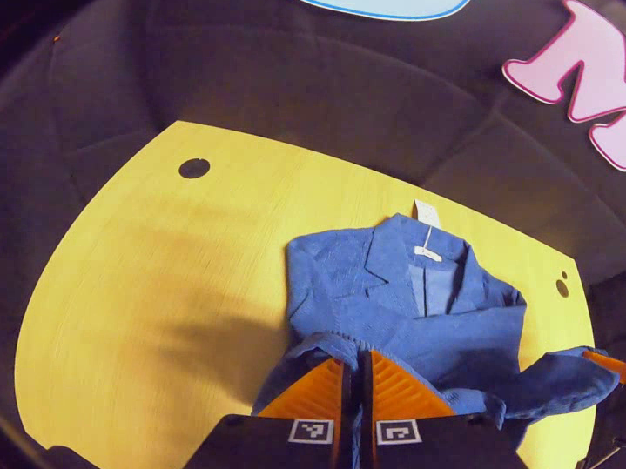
lens-to-yellow wooden table near 146,289 distance - 33.2 centimetres
lens-to-blue ribbed jacket near 407,322 distance - 35.3 centimetres
lens-to-small white tag near 424,211 distance - 50.5 centimetres
lens-to-spot at 140,386 distance - 24.8 centimetres
lens-to-spot at 204,340 distance - 30.7 centimetres
lens-to-spot at 198,314 distance - 32.7 centimetres
est. distance the spot at 198,314 to the blue ribbed jacket near 407,322 - 28.5 centimetres
the spot at 532,114 range from camera - 30.4 centimetres
